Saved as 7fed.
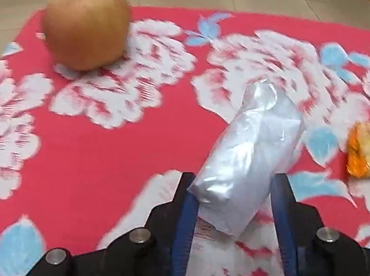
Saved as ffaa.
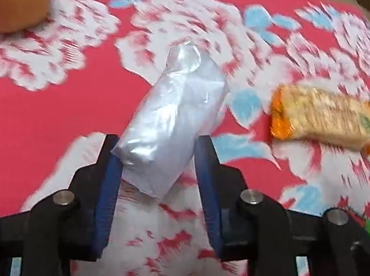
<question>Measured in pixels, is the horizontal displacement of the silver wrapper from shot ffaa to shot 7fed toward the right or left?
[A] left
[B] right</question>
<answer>B</answer>
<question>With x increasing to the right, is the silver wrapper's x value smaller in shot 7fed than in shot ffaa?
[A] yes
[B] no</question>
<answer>B</answer>
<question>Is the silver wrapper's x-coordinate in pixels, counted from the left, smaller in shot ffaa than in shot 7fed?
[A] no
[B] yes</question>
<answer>B</answer>
